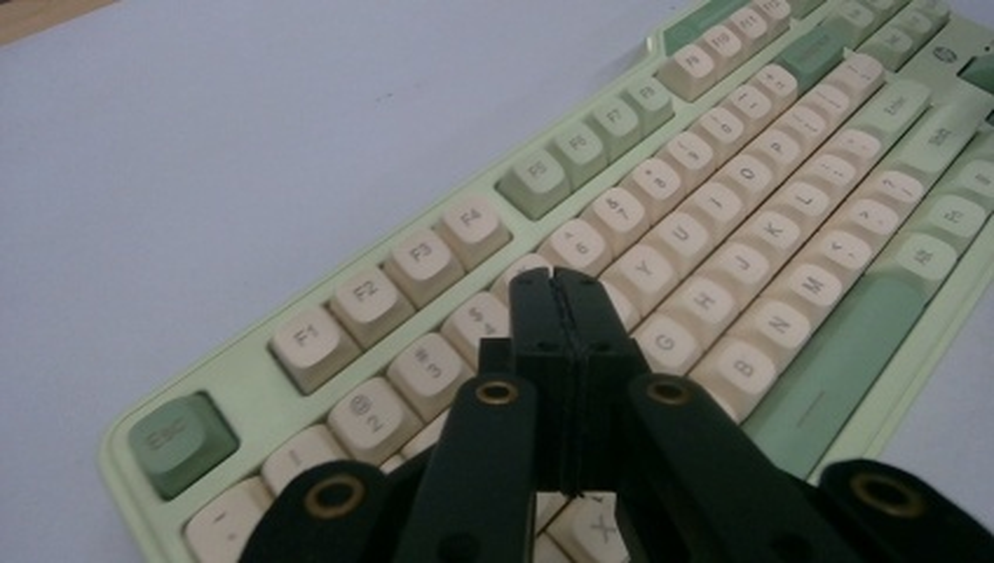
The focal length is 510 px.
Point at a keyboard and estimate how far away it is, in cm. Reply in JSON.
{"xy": [760, 184], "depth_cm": 17.0}
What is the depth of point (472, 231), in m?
0.15
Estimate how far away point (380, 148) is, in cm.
22.3
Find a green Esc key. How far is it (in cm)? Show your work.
Location: (181, 439)
Edges: (157, 408), (203, 473)
Span in pixels = √((203 - 157)² + (473 - 408)²) = 80 px
Physical span ≈ 1.9 cm
Distance from the camera = focal length · physical span / span in pixels = 510 · 1.9 / 80 = 12.1 cm
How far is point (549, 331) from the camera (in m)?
0.08
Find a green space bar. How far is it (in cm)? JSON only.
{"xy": [795, 423], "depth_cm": 12.8}
